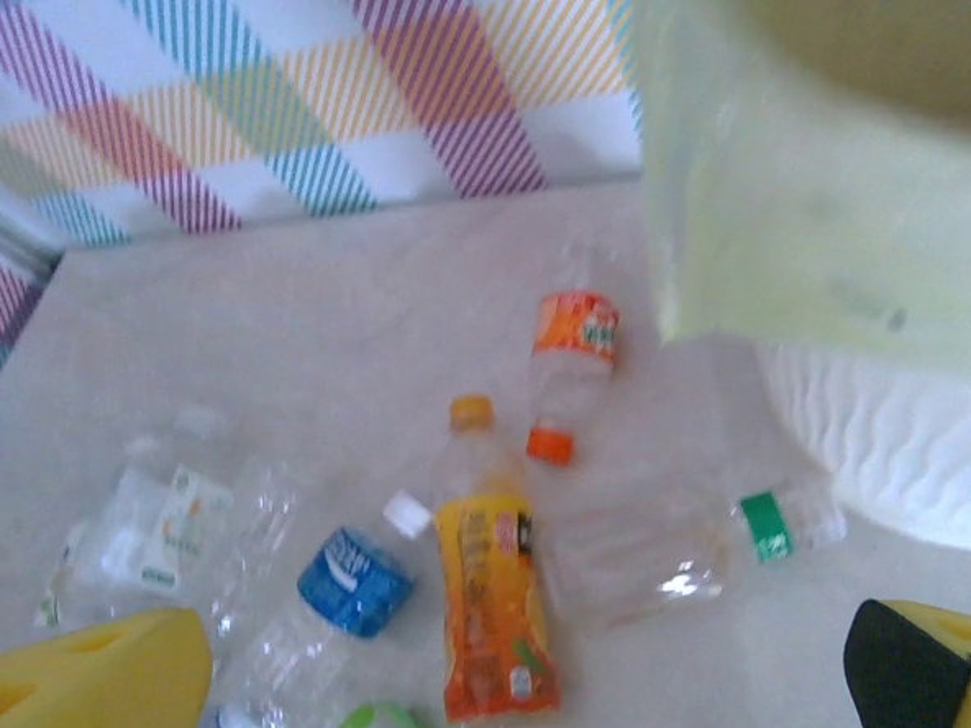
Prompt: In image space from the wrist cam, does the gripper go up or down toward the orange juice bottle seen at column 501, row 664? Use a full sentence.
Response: For the jaws to point directly at the orange juice bottle seen at column 501, row 664, the camera frame direction is down.

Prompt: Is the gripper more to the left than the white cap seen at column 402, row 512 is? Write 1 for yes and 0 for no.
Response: 0

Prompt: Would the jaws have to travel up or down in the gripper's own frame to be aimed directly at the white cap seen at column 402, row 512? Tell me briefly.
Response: Move the gripper down.

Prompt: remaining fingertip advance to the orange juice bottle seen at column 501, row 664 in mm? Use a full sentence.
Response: To be level with the orange juice bottle seen at column 501, row 664, the gripper must still advance 176 mm.

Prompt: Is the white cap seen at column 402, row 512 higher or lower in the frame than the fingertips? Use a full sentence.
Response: The white cap seen at column 402, row 512 is higher in the frame.

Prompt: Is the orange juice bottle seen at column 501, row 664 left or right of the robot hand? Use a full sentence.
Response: Horizontally, the orange juice bottle seen at column 501, row 664 is offset from the gripper to the left.

